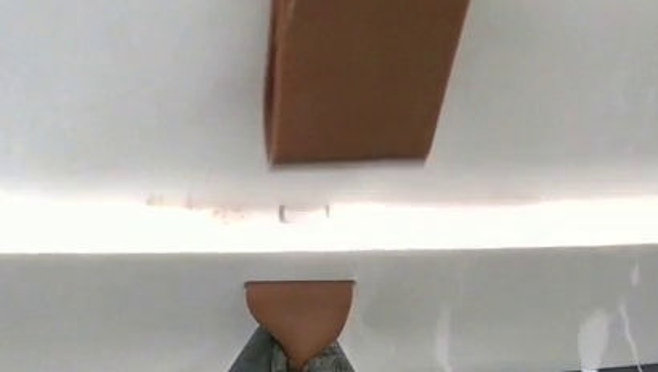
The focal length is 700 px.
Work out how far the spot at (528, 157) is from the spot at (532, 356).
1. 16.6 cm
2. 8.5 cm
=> 2
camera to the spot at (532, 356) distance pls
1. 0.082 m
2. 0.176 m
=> 2
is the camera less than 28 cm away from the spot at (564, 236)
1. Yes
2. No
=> 1
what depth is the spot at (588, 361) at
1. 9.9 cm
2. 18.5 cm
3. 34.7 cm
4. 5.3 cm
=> 2
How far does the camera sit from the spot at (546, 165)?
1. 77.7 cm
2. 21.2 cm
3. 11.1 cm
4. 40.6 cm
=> 3
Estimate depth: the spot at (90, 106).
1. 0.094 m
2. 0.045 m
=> 1
